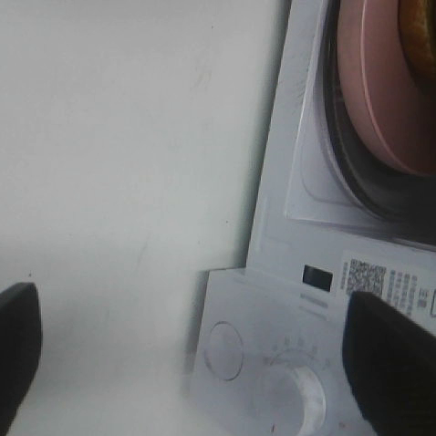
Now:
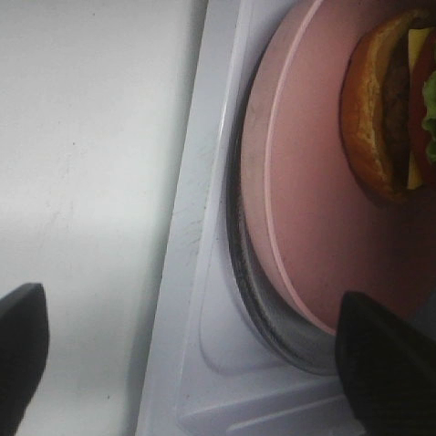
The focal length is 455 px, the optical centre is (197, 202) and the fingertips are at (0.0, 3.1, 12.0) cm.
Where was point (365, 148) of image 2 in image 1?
[419, 33]
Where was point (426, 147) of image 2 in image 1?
out of view
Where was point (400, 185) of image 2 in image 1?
out of view
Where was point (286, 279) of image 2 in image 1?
[372, 114]
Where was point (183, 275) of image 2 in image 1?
[290, 122]
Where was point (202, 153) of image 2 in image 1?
[303, 33]
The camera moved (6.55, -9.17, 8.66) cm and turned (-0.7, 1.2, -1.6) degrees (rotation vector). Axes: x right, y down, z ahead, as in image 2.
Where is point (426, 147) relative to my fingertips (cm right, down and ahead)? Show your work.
In image 1: out of view, so can't triangulate
Depth by eye ≈ 22.5 cm
Right of the camera = (x − centre x) × depth / focal length = (426 − 197) × 22.5 / 455 = 11.3 cm
Down from the camera = (y − centre y) × depth / focal length = (147 − 202) × 22.5 / 455 = -2.7 cm
Offset = (right, down, depth) − fingertips = (11.3, -2.7, 22.5) − (0.0, 3.1, 12.0) = (11.3, -5.8, 10.5) cm
Would closing now pinch that exact spot? no
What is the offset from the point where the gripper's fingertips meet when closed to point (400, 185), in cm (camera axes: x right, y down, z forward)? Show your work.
In image 1: out of view, so can't triangulate
Depth by eye ≈ 25.8 cm
Right of the camera = (x − centre x) × depth / focal length = (400 − 197) × 25.8 / 455 = 11.5 cm
Down from the camera = (y − centre y) × depth / focal length = (185 − 202) × 25.8 / 455 = -1.0 cm
Offset = (right, down, depth) − fingertips = (11.5, -1.0, 25.8) − (0.0, 3.1, 12.0) = (11.5, -4.1, 13.8) cm
Would closing now pinch that exact spot? no
